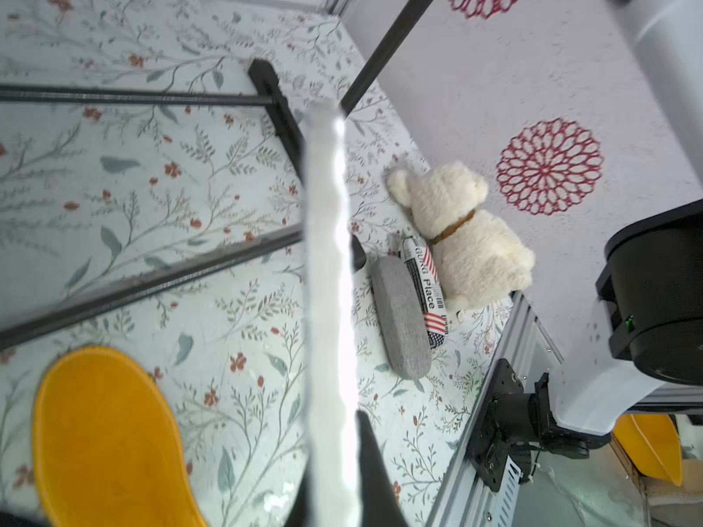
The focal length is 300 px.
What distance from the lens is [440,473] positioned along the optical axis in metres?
0.377

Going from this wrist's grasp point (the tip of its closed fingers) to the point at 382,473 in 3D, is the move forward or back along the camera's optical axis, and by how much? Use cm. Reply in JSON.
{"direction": "back", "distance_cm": 2.3}

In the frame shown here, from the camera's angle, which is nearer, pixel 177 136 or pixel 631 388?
pixel 631 388

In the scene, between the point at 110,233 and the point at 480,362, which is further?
the point at 480,362

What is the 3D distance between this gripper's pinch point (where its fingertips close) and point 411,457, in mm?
321

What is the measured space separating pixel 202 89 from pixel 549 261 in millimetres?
717

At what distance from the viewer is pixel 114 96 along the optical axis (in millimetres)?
293

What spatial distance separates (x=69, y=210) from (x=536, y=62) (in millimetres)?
705

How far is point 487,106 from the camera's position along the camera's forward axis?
0.604 metres

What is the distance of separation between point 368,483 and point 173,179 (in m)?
0.329

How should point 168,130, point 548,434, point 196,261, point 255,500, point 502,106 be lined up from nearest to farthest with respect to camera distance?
1. point 255,500
2. point 196,261
3. point 168,130
4. point 548,434
5. point 502,106

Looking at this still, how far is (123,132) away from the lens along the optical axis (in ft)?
0.961

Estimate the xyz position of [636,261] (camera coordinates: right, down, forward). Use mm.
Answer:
(213, -1, 220)

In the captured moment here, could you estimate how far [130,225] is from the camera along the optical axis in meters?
0.270

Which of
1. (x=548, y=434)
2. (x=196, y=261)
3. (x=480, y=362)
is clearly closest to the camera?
(x=196, y=261)

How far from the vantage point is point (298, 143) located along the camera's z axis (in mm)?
402

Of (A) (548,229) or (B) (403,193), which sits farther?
(A) (548,229)

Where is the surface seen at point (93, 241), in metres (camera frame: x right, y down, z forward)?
(-0.220, -0.018, 0.251)

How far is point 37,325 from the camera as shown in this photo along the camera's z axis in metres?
0.210

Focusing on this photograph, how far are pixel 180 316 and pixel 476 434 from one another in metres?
0.415

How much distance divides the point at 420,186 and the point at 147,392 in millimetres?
452

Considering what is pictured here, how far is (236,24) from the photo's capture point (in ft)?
1.424

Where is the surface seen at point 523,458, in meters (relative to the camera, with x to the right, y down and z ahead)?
(0.265, 0.281, 0.455)

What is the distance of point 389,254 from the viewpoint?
1.494 ft

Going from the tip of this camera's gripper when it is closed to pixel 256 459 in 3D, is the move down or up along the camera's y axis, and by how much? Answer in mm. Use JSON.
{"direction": "down", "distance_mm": 114}

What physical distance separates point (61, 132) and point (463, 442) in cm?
56.7

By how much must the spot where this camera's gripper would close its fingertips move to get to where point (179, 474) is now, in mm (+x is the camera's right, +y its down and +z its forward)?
(-134, 104, 134)
